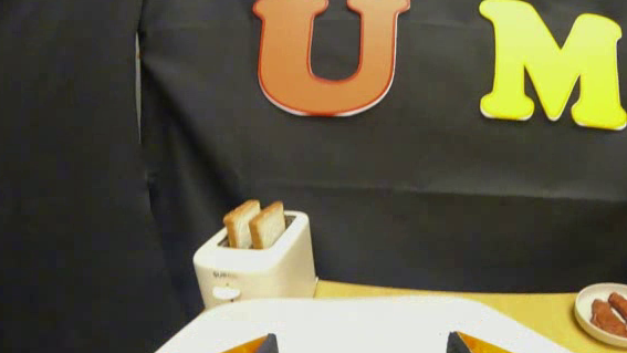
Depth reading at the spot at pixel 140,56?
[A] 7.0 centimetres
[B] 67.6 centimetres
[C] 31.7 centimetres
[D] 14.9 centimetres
B
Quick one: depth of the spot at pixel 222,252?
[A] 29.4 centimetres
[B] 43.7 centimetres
B
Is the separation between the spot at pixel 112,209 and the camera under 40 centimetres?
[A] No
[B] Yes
A
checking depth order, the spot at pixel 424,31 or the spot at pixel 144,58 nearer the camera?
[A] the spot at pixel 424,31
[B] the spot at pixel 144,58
A
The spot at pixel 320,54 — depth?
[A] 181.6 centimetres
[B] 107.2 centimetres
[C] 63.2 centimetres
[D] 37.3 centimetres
C
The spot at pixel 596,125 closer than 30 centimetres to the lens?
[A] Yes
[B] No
B
